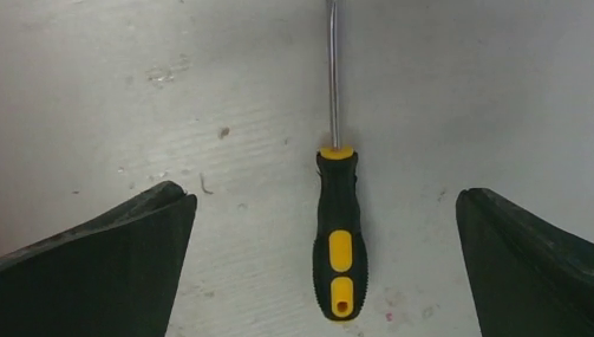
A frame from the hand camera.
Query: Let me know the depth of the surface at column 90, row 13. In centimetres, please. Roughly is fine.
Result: about 20cm
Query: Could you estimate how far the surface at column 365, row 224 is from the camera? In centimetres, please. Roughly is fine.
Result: about 25cm
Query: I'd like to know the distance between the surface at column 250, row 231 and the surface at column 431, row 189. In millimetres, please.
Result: about 88mm
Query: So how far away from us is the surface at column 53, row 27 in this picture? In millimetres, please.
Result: about 205mm
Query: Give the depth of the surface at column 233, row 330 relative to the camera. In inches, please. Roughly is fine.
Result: about 11in
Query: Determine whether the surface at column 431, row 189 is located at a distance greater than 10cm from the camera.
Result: yep
